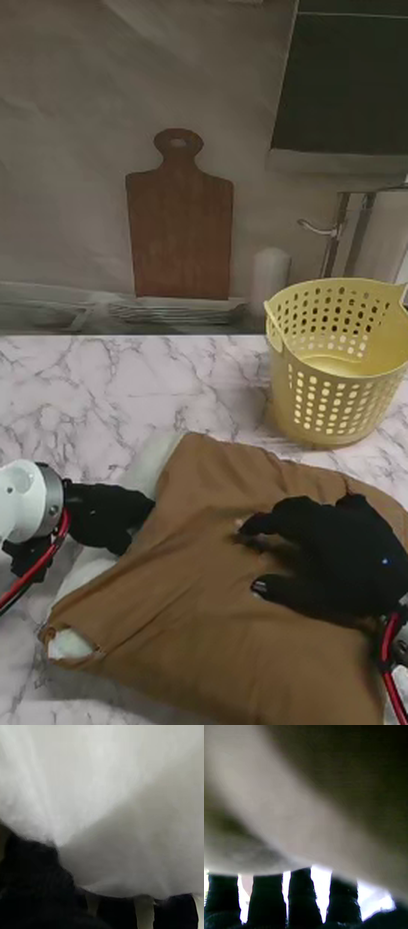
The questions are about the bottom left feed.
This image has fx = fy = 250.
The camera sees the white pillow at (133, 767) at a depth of 8.8 centimeters.
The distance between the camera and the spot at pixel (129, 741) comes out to 8.6 centimeters.
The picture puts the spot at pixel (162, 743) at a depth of 8.6 centimeters.
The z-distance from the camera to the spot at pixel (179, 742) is 8.6 centimeters.
